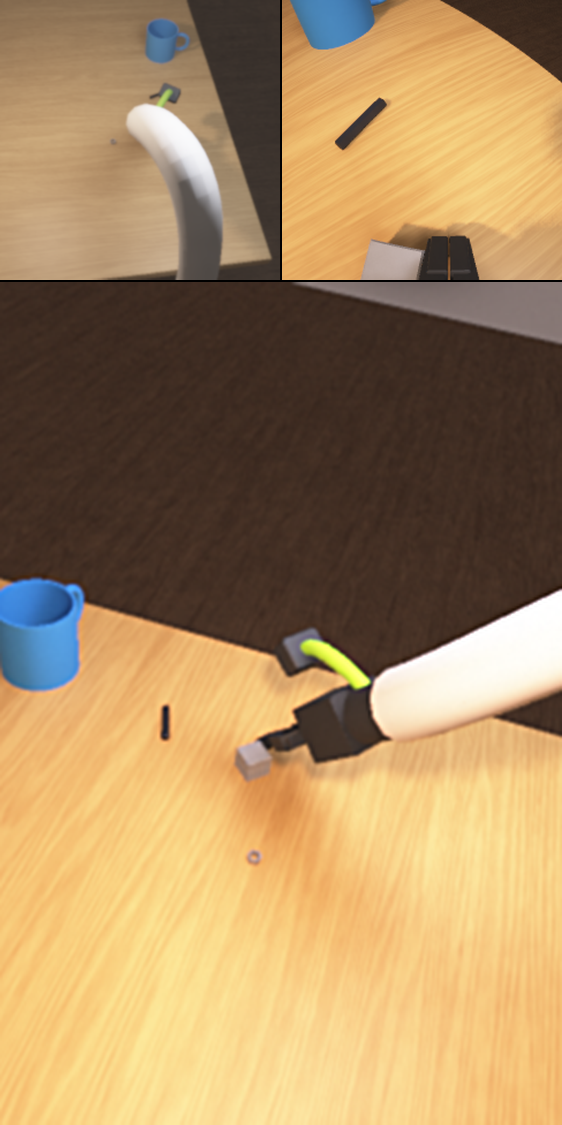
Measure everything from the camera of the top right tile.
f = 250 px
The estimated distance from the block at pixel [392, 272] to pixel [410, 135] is 9.8 centimeters.
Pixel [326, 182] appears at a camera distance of 16.2 centimeters.
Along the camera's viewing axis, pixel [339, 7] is 21.7 centimeters out.
